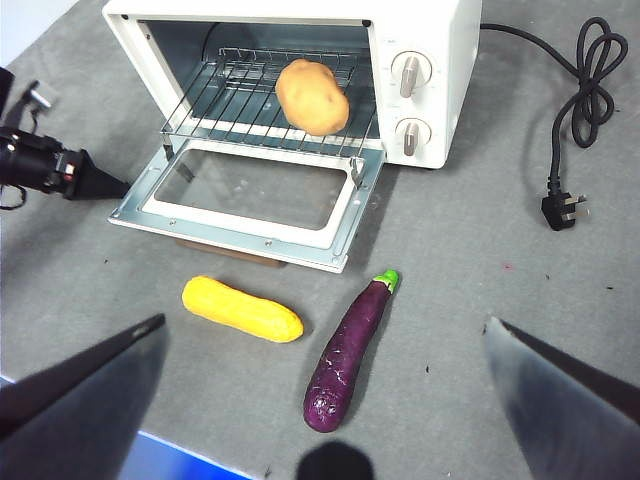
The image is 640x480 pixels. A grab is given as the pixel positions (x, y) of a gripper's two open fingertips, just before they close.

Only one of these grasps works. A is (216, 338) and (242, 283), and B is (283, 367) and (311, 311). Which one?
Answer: A

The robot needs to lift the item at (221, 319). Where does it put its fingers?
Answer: [[232, 340], [258, 294]]

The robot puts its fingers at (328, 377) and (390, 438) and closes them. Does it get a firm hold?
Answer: No

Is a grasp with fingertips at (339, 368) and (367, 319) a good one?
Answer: No

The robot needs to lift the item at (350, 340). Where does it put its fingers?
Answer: [[327, 334], [381, 352]]

